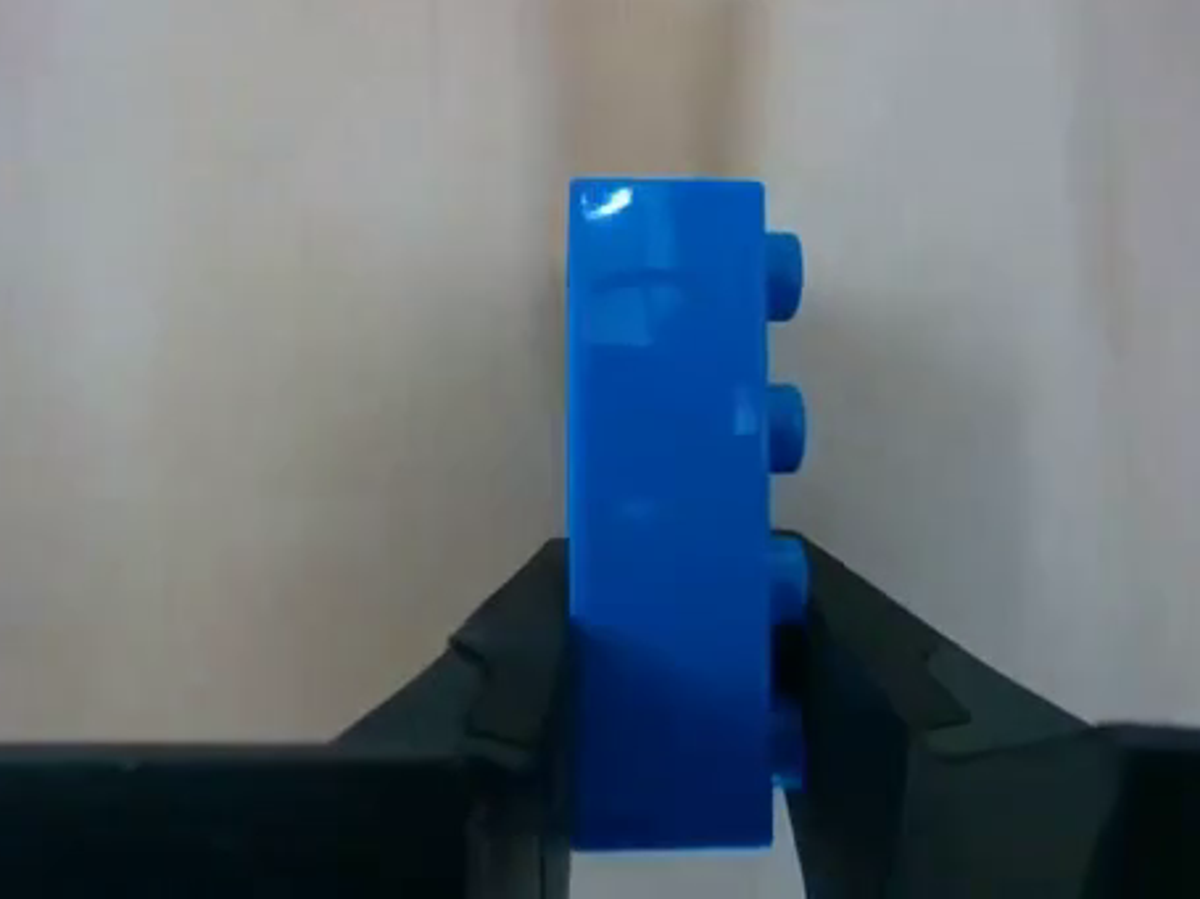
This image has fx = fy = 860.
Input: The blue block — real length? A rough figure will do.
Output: 6cm
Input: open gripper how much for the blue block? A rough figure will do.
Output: 2cm
